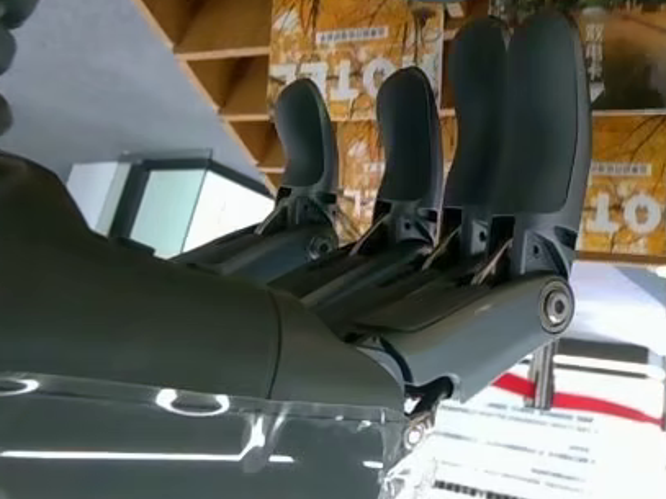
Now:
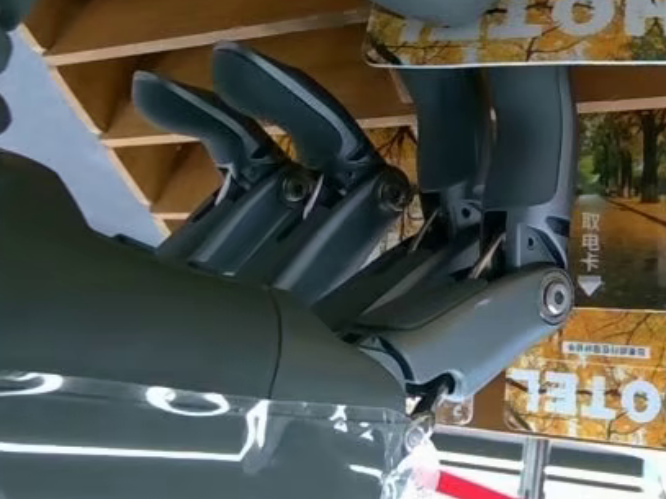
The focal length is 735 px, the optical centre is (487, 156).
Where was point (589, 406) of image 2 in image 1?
[594, 221]
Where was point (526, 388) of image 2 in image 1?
hidden
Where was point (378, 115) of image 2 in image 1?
out of view
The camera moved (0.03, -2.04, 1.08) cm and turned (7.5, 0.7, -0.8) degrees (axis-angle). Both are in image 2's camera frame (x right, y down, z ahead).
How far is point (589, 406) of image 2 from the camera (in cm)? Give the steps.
Same point in image 1: (594, 221)
Lens distortion: small
Without the rotation = (594, 221) rotated by (-7.5, -0.7, 0.8) degrees = (585, 321)
Shift in y = 321 - 406 = -85 px
Pixels from centre = 321 - 156 = 165 px
Depth = (focal length × move down - pixels from centre × move ahead) / shift = (735 × (-2.04) - 165 × 1.08) / (-85) = (-1499.4 - 178.2) / (-85) = -1677.6 / (-85) = 19.7 cm
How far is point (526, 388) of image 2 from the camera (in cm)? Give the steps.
Same point in image 1: hidden, so can't triangulate
Depth ≈ 20.0 cm
